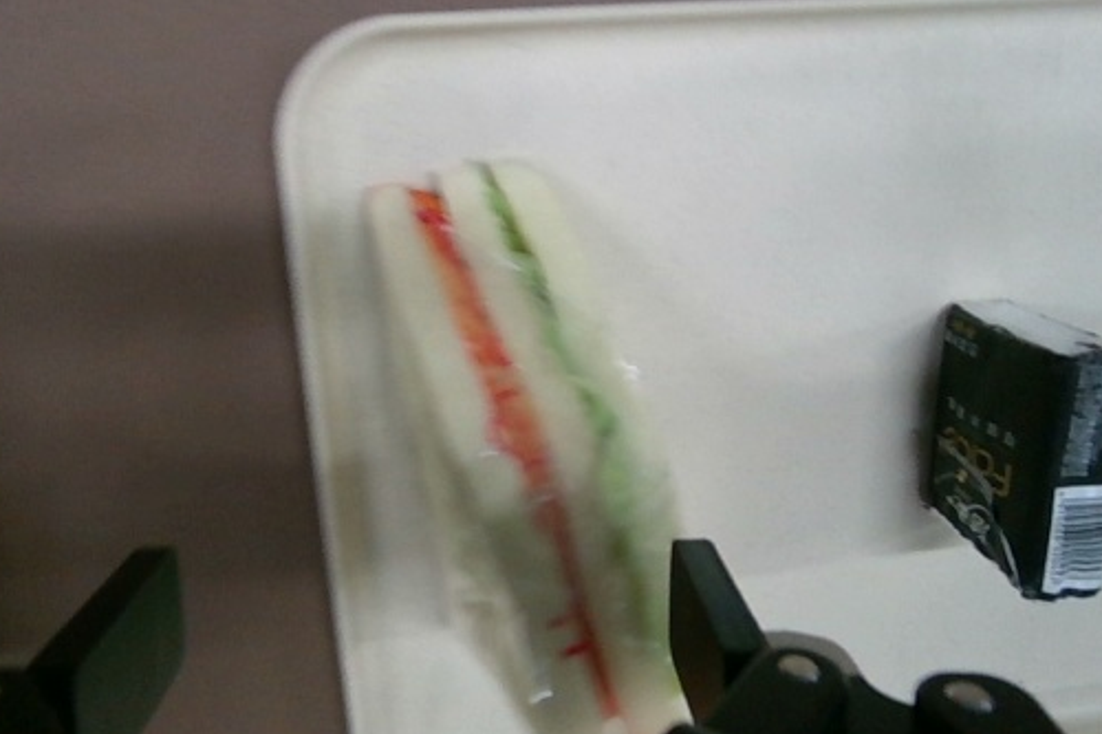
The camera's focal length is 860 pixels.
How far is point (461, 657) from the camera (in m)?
0.28
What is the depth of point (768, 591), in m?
0.29
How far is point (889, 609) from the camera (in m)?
0.30
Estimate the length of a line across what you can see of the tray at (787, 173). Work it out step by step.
Physical span ≈ 20.6 cm
Opposite edges: (753, 3), (780, 626)
Span in the image = √((780 − 753)² + (626 − 3)²) = 624 px
